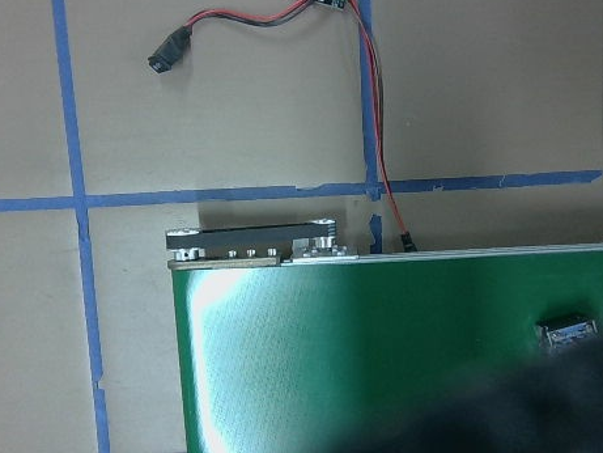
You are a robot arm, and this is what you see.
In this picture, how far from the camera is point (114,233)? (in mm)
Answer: Somewhere near 508 millimetres.
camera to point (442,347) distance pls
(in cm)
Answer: Depth: 43.2 centimetres.
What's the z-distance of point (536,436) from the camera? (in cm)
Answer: The camera is 16.5 centimetres from point (536,436).
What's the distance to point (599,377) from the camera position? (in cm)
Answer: Roughly 18.7 centimetres.
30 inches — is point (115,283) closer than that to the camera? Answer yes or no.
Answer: yes
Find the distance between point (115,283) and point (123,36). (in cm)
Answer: They're about 20.0 centimetres apart.
